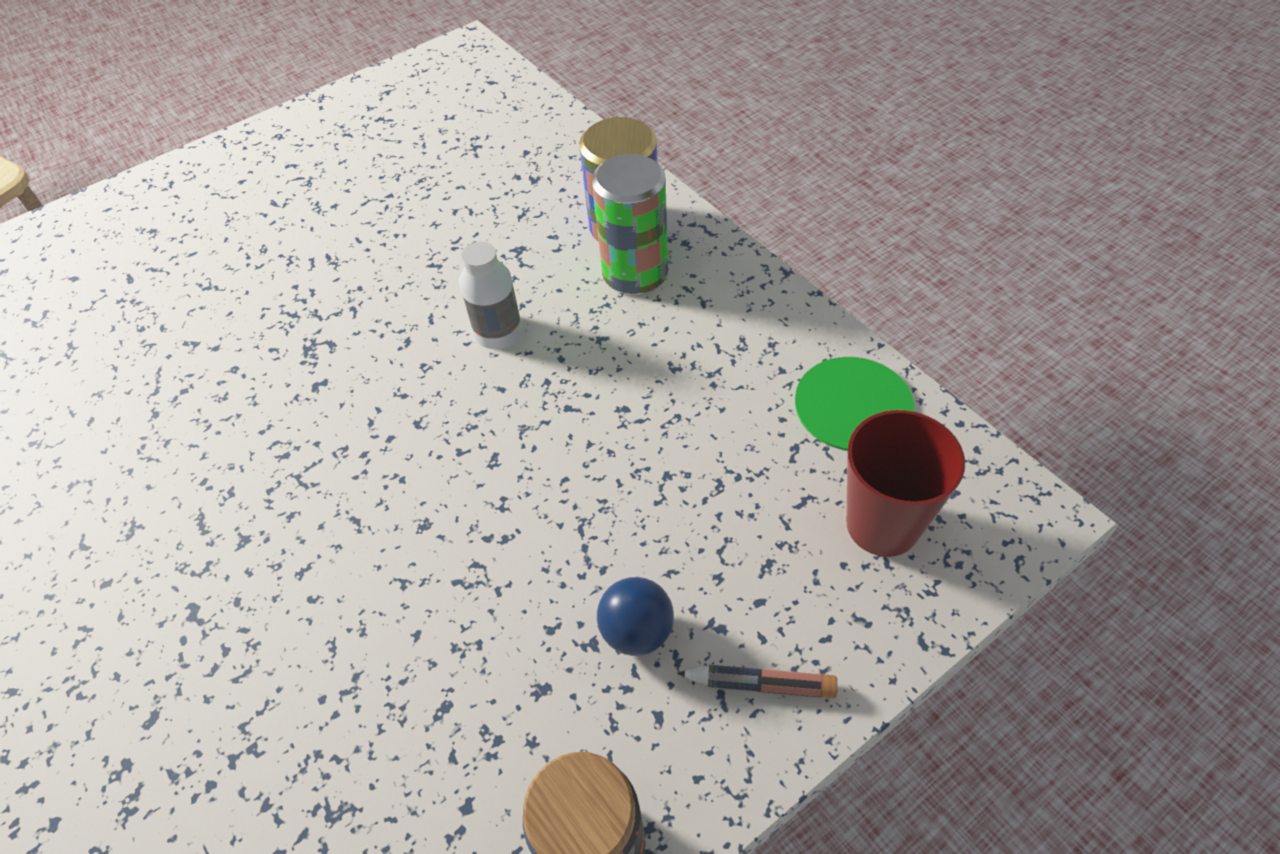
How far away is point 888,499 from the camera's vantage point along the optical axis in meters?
0.636

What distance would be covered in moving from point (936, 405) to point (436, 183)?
0.584 meters

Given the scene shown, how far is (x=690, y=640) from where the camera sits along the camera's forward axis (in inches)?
26.98

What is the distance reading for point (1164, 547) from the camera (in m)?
1.644

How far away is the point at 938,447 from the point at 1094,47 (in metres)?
2.399

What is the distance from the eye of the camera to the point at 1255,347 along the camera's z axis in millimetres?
1903

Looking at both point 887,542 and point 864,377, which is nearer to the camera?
point 887,542

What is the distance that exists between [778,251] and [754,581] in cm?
153.5

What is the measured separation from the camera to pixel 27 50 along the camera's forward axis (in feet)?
9.170

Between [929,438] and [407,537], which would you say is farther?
[407,537]

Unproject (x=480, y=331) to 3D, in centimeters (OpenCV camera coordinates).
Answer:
(-14.8, -8.8, 84.8)

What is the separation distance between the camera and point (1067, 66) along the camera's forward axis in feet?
8.231

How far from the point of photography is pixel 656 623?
0.644 m

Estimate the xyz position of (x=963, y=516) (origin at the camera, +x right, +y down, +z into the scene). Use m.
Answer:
(0.260, 0.072, 0.737)

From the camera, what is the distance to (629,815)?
1.705 feet

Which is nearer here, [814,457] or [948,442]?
[948,442]

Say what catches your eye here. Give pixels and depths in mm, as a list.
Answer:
- can [631,223]: 821 mm
- bottle [489,297]: 810 mm

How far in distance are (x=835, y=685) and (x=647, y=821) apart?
0.159 meters
